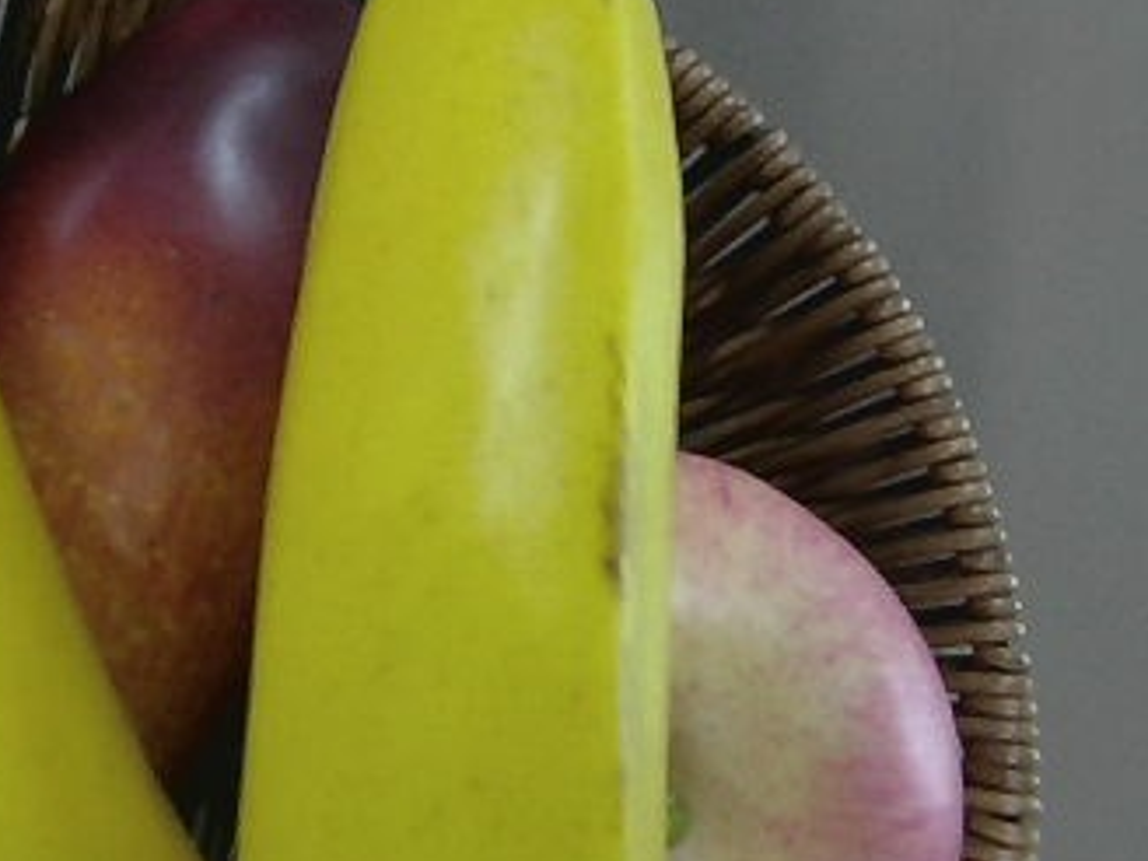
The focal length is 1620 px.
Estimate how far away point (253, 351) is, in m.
0.185
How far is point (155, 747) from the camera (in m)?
0.180
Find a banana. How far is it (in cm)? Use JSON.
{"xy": [453, 782], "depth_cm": 14.1}
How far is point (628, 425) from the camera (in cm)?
15.2
